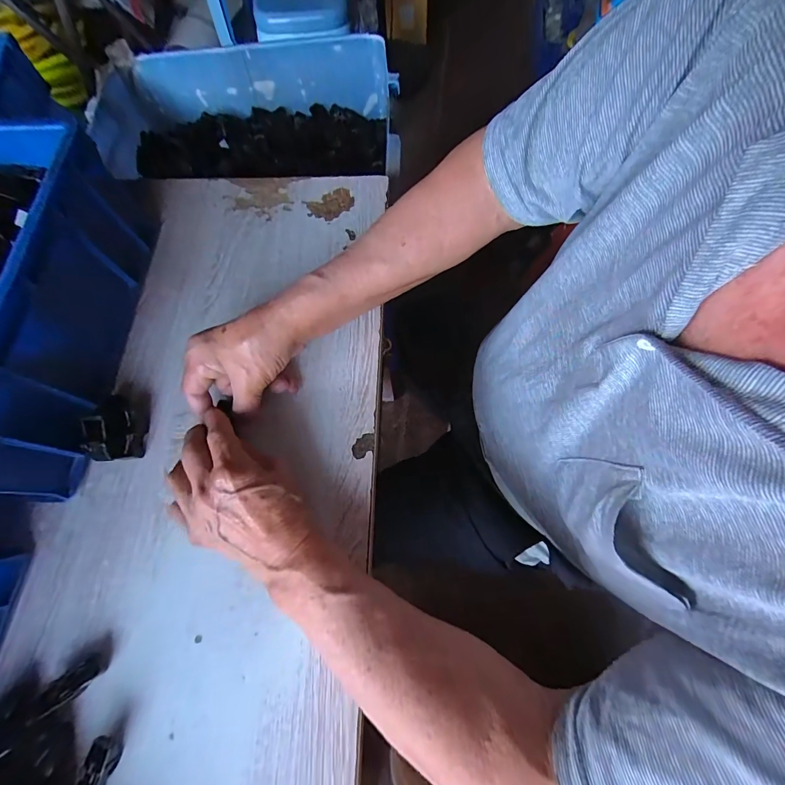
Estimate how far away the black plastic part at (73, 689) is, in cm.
29.1
